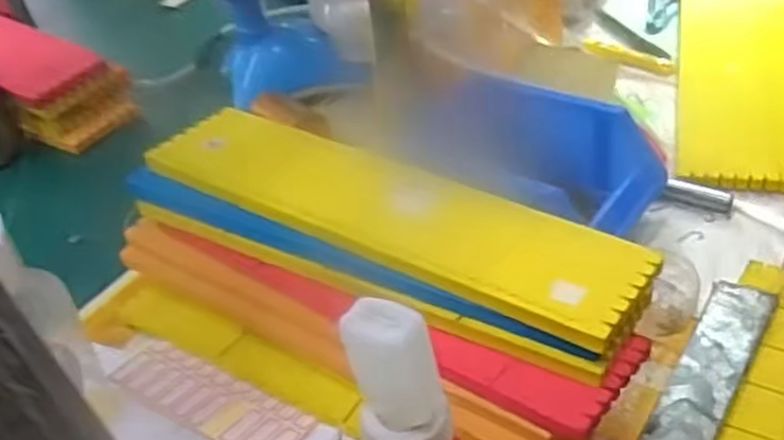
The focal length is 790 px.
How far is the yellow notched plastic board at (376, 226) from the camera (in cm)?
48.3
